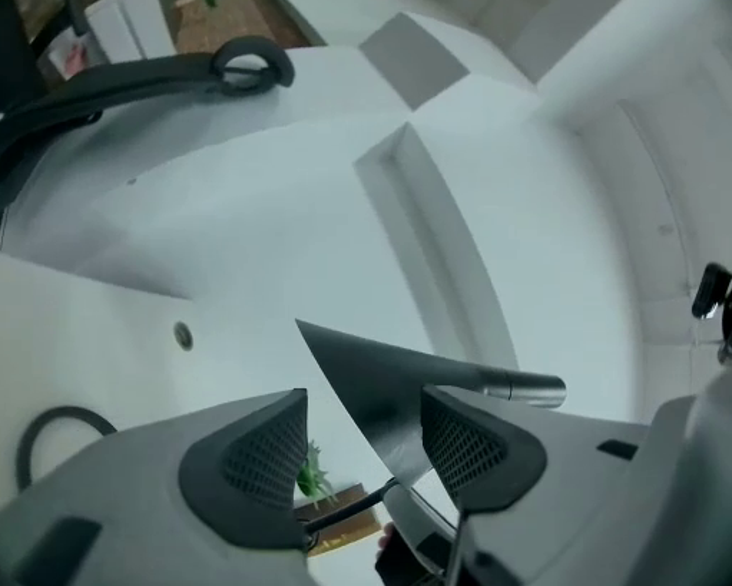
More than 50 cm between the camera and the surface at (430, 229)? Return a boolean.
True

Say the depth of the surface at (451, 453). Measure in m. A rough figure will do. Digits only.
0.09

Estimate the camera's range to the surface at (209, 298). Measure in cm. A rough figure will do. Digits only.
47

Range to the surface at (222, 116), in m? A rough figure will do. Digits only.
0.35

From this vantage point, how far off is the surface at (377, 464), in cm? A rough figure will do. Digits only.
54

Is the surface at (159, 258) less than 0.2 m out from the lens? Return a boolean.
False

